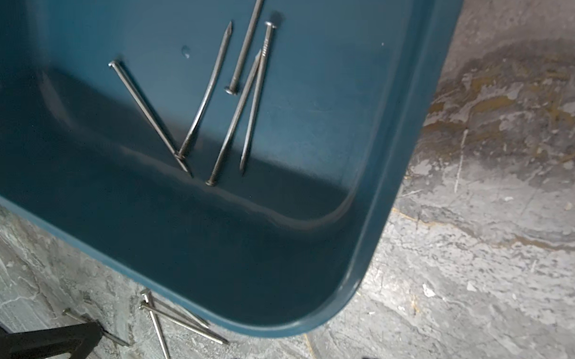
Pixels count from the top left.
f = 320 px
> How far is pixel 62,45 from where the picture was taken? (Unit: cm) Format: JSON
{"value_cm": 22.2}
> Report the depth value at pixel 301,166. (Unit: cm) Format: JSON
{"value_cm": 17.3}
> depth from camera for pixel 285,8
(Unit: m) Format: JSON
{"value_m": 0.156}
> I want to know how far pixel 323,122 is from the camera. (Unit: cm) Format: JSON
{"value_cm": 16.2}
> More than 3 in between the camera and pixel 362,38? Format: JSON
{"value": true}
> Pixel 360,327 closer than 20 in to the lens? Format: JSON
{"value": true}
